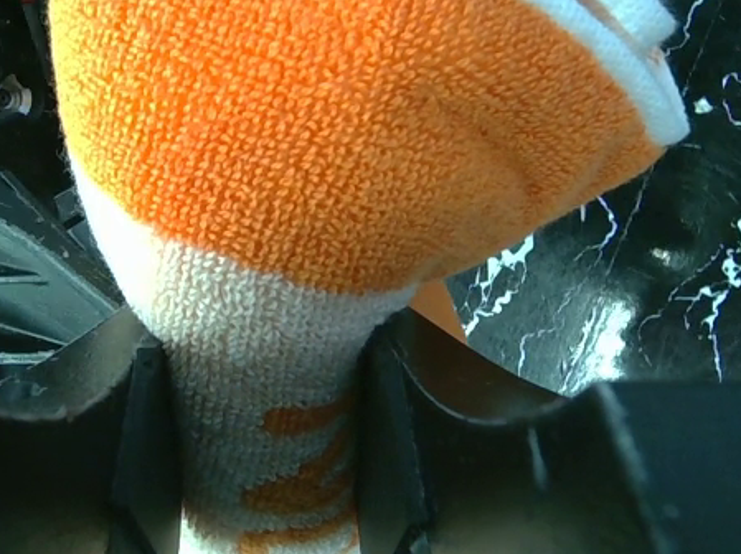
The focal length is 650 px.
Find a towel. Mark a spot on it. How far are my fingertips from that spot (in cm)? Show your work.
Where the fingertips would meet: pixel (267, 269), depth ≈ 14.9 cm
Towel: pixel (355, 55), depth ≈ 7.8 cm
Ahead = object depth - fingertip depth = 7.8 - 14.9 = -7.1 cm
Right of the fingertips ≈ 1.1 cm
Down from the fingertips ≈ -3.5 cm
Distance = √(ahead² + right² + down²) = √((-7.1)² + 1.1² + (-3.5)²) = 8.0 cm
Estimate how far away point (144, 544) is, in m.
0.081
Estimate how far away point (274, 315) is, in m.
0.091
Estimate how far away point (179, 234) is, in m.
0.088
